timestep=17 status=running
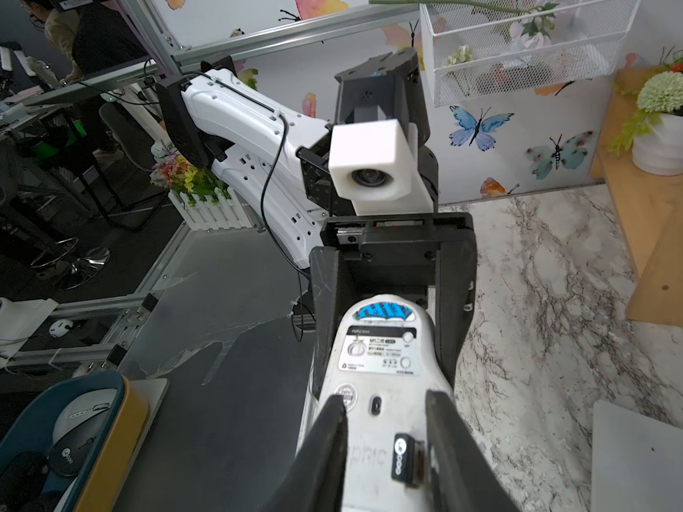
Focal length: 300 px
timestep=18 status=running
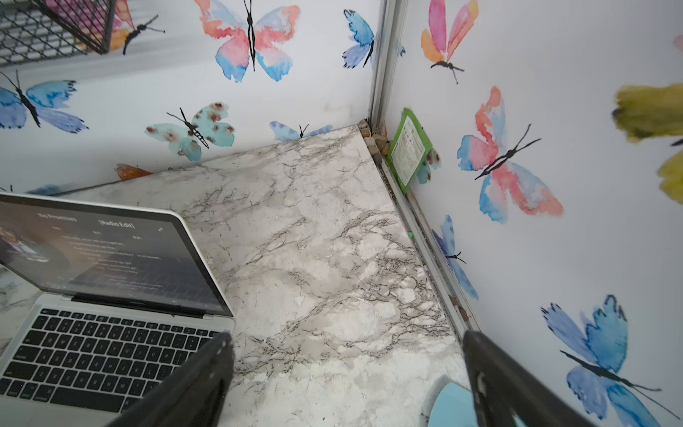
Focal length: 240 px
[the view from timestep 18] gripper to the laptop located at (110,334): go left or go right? Left
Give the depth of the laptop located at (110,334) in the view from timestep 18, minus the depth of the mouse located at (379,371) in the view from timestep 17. 0.207 m
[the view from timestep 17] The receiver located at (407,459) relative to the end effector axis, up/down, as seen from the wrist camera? 0.028 m down
